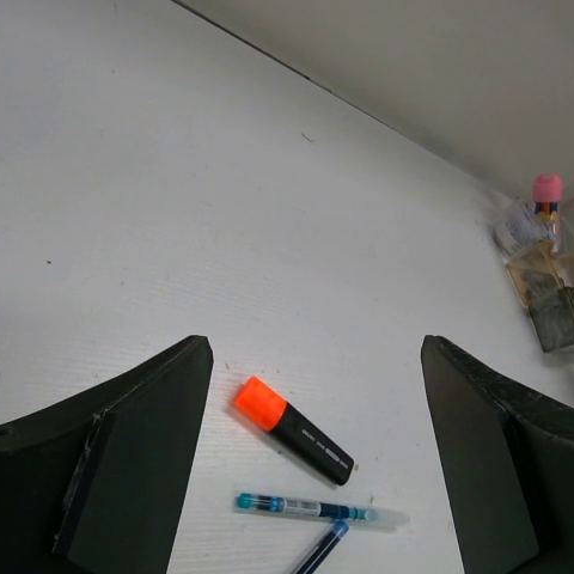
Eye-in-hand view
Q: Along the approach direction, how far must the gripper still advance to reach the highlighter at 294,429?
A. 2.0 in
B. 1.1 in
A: A.
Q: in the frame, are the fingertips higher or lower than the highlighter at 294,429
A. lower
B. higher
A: B.
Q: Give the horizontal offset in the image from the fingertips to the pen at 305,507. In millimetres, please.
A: Left by 13 mm.
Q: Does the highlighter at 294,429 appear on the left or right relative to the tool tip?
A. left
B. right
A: A.
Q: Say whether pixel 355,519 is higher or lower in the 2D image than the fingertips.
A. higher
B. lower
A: B.
